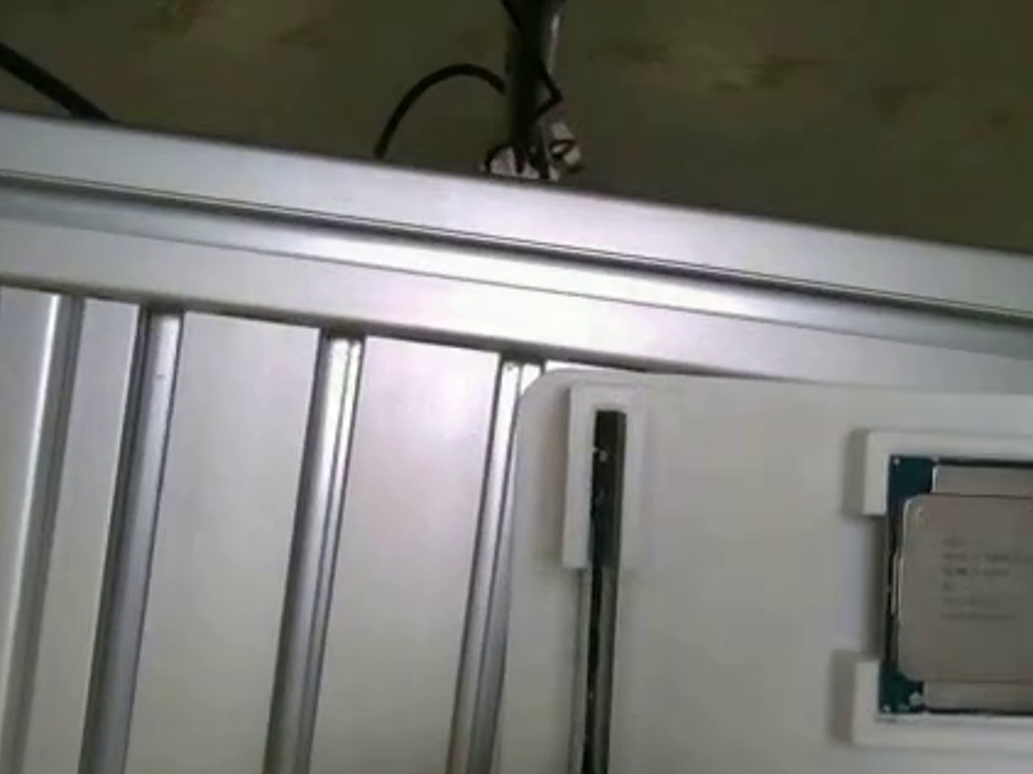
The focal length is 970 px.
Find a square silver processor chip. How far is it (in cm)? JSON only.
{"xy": [999, 576], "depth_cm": 19.0}
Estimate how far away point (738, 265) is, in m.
0.212
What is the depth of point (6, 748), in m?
0.206
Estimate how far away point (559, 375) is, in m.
0.204
